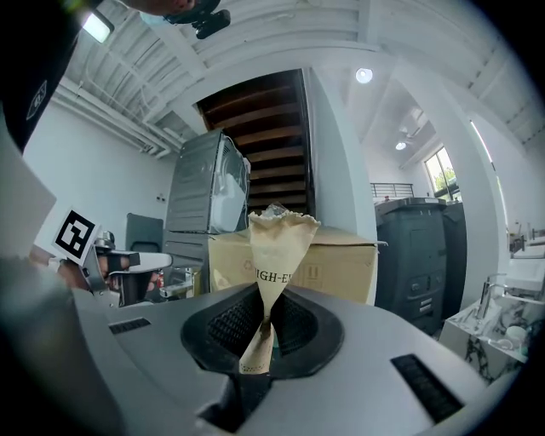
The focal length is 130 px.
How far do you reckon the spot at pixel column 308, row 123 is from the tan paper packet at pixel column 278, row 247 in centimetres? Best guess: 189.9 cm.
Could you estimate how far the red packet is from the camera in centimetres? I'd need a view that shows the red packet, and this one doesn't.
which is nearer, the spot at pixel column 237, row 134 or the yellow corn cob I can't see the yellow corn cob here.
